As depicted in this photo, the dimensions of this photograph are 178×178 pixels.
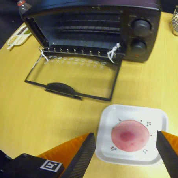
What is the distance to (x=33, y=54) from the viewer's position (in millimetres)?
501

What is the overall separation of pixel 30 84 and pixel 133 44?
0.37m

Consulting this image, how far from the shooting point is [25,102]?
388mm

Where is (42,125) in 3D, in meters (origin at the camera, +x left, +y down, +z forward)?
(0.141, 0.119, 0.332)

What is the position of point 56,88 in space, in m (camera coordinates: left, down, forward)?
(0.091, -0.001, 0.341)

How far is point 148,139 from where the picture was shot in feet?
0.79

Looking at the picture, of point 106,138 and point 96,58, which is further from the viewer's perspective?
point 96,58

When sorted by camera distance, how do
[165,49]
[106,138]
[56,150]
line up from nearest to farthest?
[56,150]
[106,138]
[165,49]

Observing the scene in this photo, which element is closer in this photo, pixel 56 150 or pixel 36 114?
pixel 56 150

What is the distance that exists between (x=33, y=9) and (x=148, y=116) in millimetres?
426

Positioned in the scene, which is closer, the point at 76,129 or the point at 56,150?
the point at 56,150

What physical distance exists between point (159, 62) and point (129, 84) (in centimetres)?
12.8

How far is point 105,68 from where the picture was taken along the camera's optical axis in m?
0.37

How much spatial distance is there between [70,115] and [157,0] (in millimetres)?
369

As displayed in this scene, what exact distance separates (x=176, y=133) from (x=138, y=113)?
111mm

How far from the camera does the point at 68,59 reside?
16.61 inches

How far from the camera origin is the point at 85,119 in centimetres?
31.0

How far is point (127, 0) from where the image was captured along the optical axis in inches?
6.92

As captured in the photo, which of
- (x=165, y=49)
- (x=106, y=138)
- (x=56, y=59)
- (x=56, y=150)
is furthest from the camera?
(x=56, y=59)

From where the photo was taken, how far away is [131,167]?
0.728 feet

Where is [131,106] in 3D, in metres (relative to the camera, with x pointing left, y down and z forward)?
(-0.099, 0.049, 0.290)

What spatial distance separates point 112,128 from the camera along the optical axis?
27.7cm

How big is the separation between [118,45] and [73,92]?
7.03 inches
